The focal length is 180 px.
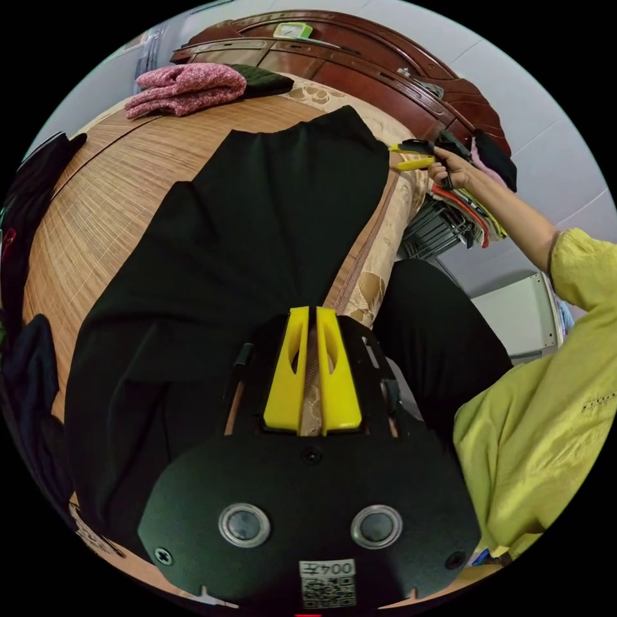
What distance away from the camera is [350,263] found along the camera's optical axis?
0.36 meters

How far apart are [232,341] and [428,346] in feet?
1.43

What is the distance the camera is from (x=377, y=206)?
46.2cm

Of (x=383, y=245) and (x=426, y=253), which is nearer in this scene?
(x=383, y=245)

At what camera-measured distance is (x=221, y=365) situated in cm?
23.2

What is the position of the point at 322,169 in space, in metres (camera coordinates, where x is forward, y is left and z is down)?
(0.411, -0.036, -0.376)

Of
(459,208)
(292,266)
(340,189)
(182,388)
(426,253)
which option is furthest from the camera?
(426,253)

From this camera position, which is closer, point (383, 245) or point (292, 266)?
point (292, 266)

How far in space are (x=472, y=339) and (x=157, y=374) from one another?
62.7 cm

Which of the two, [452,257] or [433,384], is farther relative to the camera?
[452,257]

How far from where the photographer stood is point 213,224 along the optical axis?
0.907 feet

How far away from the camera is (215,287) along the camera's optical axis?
25.7 centimetres

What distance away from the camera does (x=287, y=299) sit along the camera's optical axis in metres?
0.29

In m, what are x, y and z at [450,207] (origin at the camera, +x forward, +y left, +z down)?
(0.809, -0.864, -0.623)

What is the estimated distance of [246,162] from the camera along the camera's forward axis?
34.0 centimetres

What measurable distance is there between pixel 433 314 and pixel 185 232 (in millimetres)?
547

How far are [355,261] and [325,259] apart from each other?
0.07 metres

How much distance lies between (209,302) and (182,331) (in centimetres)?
5.8

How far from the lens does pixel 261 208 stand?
31.6cm

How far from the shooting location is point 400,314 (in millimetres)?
435

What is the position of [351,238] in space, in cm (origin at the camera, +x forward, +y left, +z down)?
(37.8, -9.3, -15.4)

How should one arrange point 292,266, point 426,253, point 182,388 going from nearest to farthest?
point 182,388 → point 292,266 → point 426,253

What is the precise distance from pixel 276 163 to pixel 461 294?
57.7 cm
